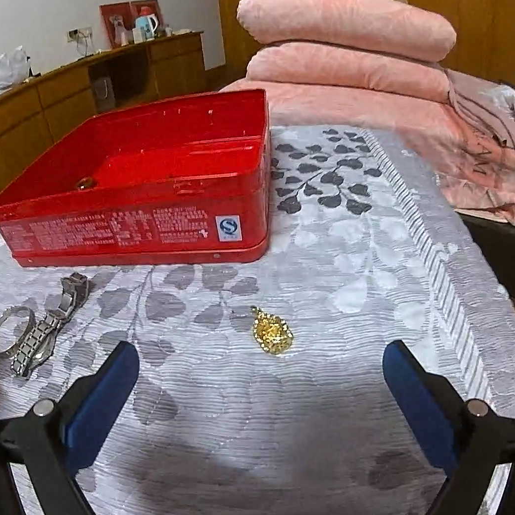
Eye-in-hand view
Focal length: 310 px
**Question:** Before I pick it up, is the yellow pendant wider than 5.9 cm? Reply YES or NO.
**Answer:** NO

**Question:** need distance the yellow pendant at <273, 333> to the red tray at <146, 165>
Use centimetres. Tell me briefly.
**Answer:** Estimated: 28.3 cm.

